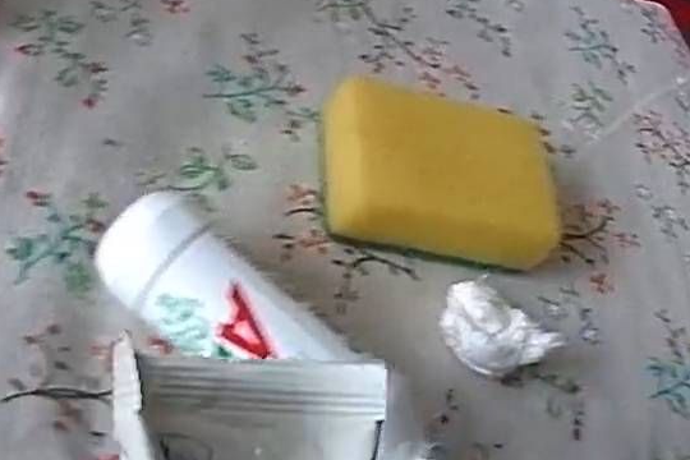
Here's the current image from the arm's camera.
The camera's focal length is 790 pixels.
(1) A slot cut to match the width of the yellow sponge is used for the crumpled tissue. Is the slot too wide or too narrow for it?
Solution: too wide
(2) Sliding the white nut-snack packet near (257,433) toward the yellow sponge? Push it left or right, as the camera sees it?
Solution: right
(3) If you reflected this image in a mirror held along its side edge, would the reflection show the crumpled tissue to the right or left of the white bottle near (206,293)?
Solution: left
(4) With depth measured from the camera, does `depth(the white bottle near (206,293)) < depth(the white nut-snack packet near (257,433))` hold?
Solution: no
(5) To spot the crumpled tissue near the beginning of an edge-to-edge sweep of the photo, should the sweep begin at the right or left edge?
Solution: right
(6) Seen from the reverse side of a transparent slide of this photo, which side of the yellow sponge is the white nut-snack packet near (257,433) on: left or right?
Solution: right
